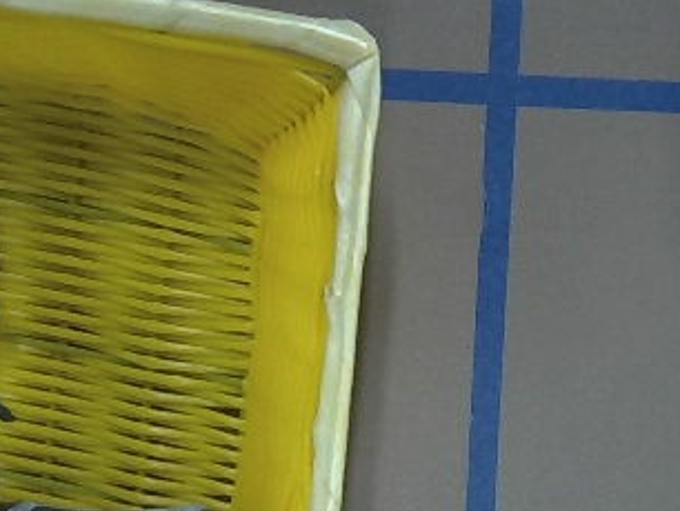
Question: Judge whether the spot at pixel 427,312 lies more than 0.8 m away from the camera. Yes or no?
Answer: no

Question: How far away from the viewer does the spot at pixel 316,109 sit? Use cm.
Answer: about 28.4 cm

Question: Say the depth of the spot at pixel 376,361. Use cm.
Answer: about 34.2 cm

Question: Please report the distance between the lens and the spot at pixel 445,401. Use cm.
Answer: about 33.9 cm

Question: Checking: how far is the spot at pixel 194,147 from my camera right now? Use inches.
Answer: about 13.3 in

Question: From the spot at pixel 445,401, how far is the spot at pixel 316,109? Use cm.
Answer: about 11.1 cm

